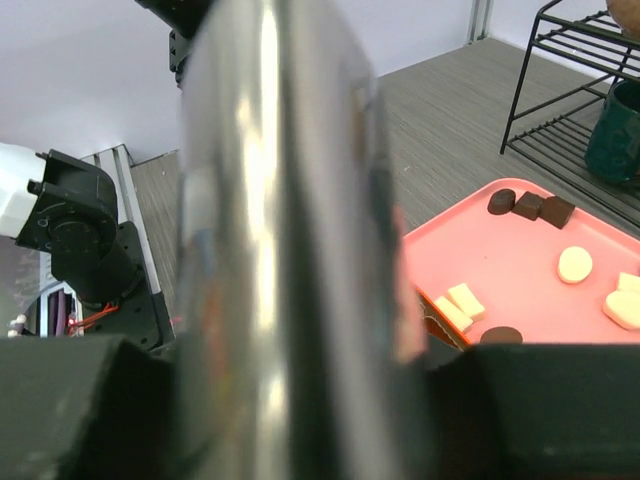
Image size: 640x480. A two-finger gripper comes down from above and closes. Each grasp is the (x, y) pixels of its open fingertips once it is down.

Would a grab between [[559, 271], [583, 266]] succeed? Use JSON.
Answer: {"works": false, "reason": "too_narrow"}

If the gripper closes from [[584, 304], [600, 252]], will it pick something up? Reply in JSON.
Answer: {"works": false, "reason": "slips"}

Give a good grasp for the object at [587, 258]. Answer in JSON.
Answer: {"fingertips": [[545, 258], [600, 280]]}

